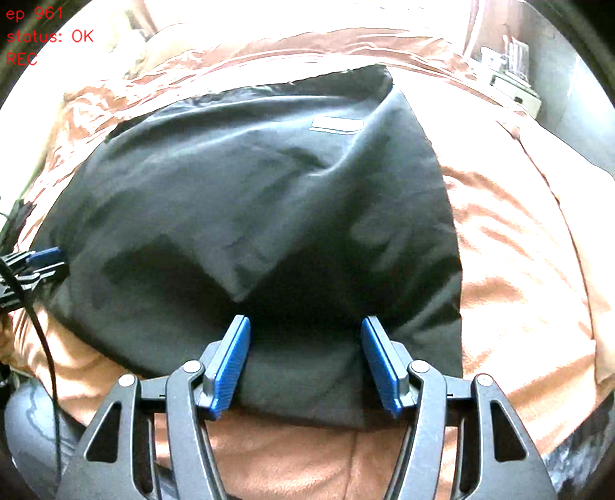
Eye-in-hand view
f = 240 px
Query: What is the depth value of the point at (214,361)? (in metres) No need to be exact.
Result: 0.08 m.
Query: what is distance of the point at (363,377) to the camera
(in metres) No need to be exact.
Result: 0.11 m.
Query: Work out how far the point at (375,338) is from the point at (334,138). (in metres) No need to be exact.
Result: 0.14 m.
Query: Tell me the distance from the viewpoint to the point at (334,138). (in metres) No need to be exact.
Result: 0.16 m.
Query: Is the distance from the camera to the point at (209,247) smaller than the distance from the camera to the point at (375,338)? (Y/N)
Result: N.
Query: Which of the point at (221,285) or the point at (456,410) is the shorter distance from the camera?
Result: The point at (456,410).
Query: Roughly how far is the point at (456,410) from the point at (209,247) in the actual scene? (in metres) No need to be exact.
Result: 0.15 m.
